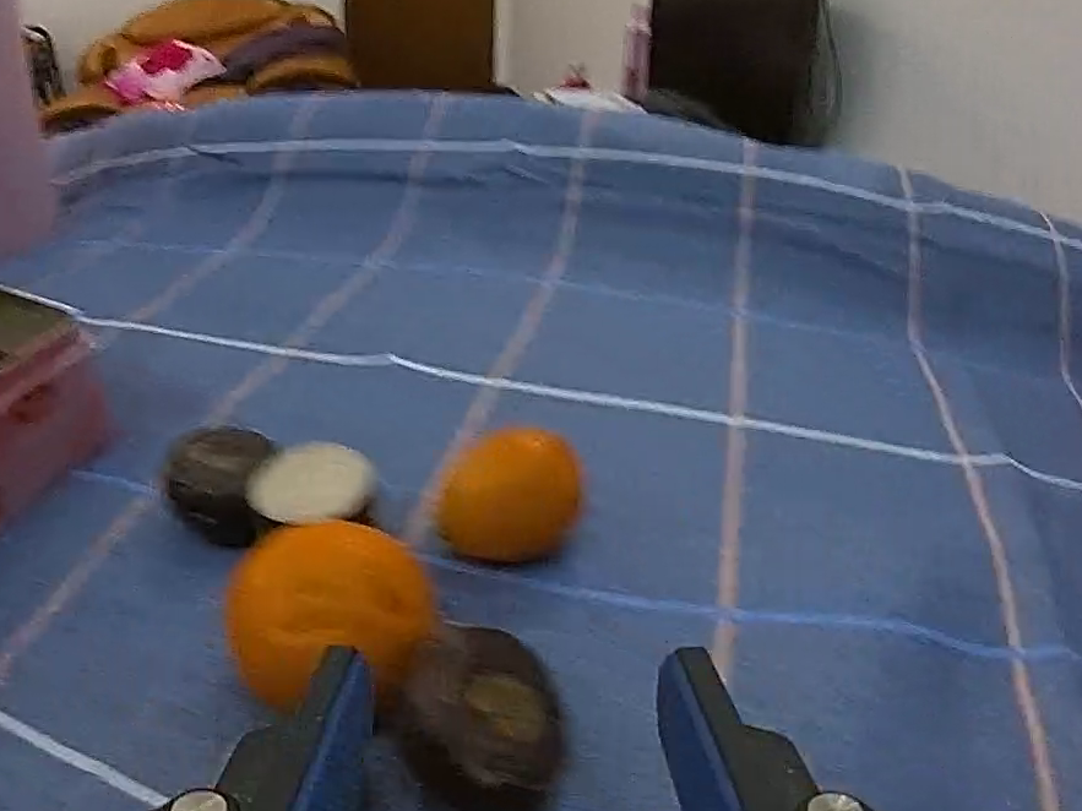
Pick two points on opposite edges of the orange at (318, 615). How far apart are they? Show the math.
True size ≈ 4.6 cm
Edges: (224, 620), (434, 609)
Apparent size = √((434 - 224)² + (620 - 609)²) = 210 px
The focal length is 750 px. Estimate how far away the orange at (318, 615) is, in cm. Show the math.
Distance = focal length × true size / apparent size = 750 × 4.6 / 210 = 16.4 cm
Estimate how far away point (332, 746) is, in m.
0.091
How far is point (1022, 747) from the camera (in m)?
0.147
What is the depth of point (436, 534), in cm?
21.2
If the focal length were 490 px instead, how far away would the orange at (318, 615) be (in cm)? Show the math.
Distance = focal length × true size / apparent size = 490 × 4.6 / 210 = 10.7 cm
